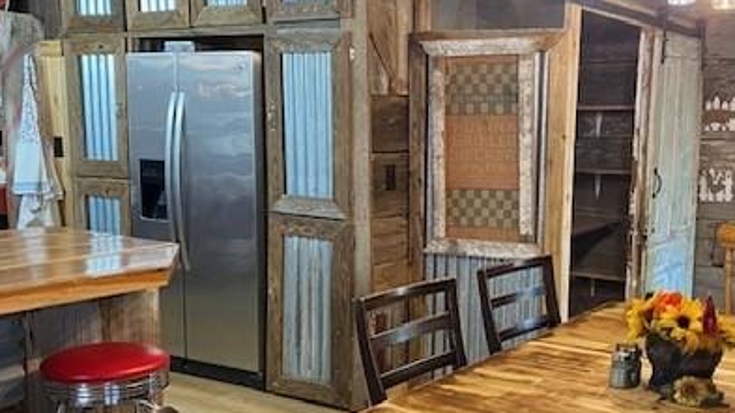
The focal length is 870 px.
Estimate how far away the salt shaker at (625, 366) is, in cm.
220.5
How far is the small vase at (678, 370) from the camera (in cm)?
212.1
